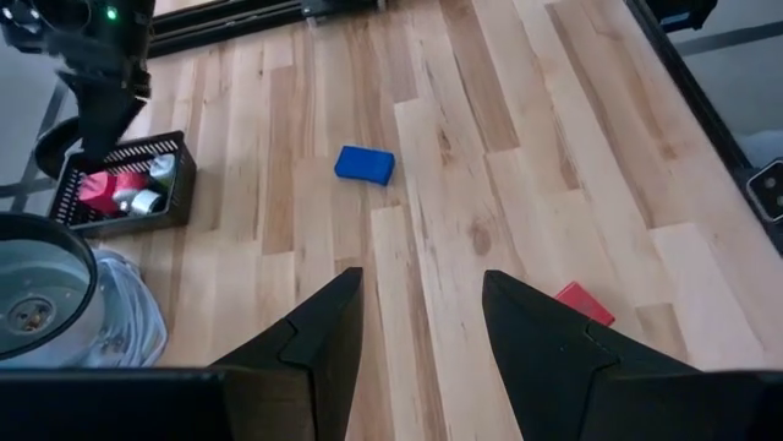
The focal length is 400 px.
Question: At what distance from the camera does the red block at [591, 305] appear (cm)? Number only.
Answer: 33.0

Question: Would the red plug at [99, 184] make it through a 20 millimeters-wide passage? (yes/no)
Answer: No.

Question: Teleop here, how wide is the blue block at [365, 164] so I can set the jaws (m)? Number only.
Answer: 0.037

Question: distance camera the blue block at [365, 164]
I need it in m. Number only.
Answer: 0.444

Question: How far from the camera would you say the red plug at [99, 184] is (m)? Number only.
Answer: 0.464

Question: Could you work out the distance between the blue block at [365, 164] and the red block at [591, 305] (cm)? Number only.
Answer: 26.5

